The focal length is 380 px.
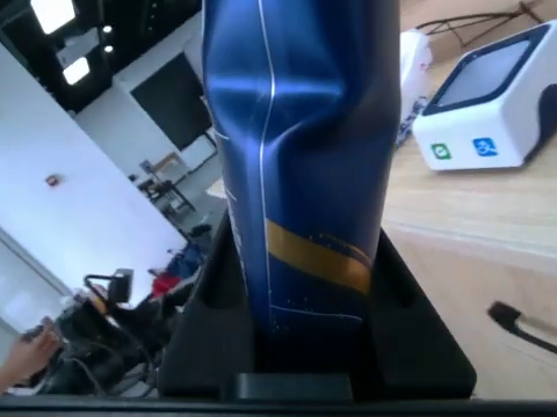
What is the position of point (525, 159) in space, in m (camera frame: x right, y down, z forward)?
(0.204, -0.041, 0.317)

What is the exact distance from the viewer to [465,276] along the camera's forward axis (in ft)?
1.112

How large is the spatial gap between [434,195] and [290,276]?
335 millimetres

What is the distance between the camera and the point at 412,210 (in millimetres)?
374

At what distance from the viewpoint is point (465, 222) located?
31.0 centimetres

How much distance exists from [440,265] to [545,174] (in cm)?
12.0

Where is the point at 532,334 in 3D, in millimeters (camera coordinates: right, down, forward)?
(215, 107, 325)

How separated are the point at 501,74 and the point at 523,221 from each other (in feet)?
0.424

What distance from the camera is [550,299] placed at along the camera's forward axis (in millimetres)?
267

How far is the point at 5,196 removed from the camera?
3.051 metres

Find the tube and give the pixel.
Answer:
(302,116)

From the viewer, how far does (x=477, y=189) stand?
33.1 cm

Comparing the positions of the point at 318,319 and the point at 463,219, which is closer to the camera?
the point at 318,319

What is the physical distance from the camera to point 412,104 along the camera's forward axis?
50.5cm

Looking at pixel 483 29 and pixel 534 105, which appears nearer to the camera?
pixel 534 105

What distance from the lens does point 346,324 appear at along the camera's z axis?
75 mm

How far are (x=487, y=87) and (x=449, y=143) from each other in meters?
0.054
